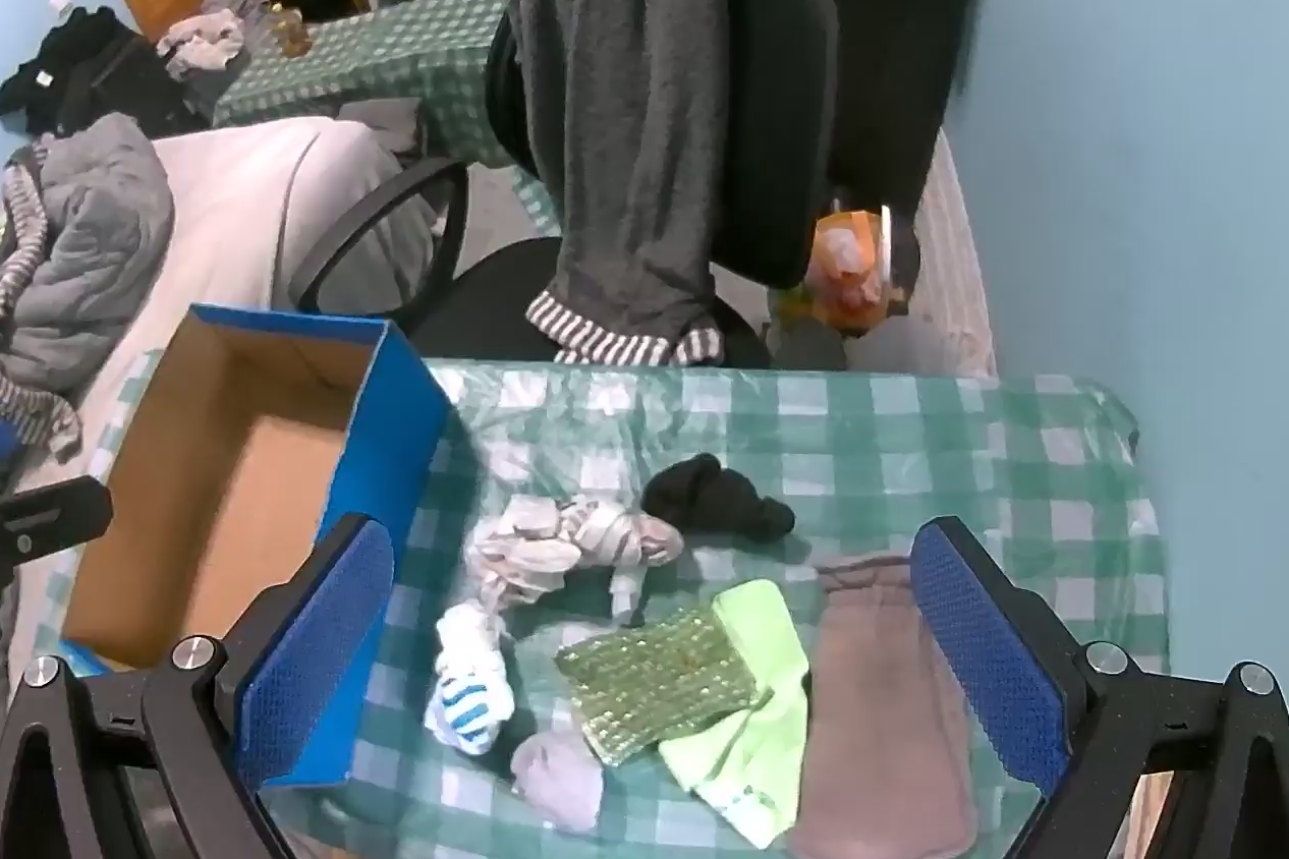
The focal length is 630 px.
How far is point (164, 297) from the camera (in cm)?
96.3
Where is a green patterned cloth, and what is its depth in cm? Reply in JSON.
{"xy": [663, 681], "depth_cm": 34.0}
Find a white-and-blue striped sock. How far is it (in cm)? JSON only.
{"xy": [469, 691], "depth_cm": 31.5}
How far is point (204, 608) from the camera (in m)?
0.392
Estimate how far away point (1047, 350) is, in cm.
60.7
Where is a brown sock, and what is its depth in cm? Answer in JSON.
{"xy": [882, 717], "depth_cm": 29.1}
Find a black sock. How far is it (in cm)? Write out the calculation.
Position in the image: (719, 498)
Endpoints: (661, 472), (773, 544)
Size in pixels = √((773 − 661)² + (544 − 472)²) = 133 px
True size ≈ 8.6 cm
Depth = focal length × true size ÷ size in pixels = 630 × 8.6 ÷ 133 = 40.7 cm
